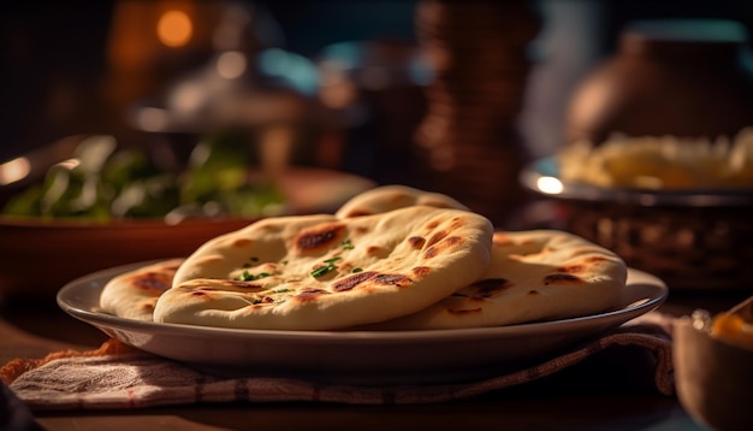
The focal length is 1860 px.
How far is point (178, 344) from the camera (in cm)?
83.6
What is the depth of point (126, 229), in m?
1.069
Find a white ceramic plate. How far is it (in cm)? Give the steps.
Position in the image: (356, 344)
Opposite edges: (58, 301), (654, 306)
Span in the image = √((654 − 58)² + (306 − 301)²) = 596 px
Actual span ≈ 26.3 cm
Distance from the camera = focal length × actual span ÷ span in the image = 1860 × 26.3 ÷ 596 = 82.1 cm
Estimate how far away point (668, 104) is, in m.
1.454
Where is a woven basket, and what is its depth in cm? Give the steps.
Position in the image: (673, 241)
Opposite edges: (564, 217), (752, 258)
Span in the image = √((752 − 564)² + (258 − 217)²) = 192 px
Actual span ≈ 11.3 cm
Distance from the camera = focal length × actual span ÷ span in the image = 1860 × 11.3 ÷ 192 = 109.5 cm
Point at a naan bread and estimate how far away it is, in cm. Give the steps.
Position in the image: (327, 269)
Opposite edges: (159, 300), (491, 242)
Span in the image = √((491 − 159)² + (300 − 242)²) = 337 px
Actual span ≈ 15.6 cm
Distance from the camera = focal length × actual span ÷ span in the image = 1860 × 15.6 ÷ 337 = 86.1 cm
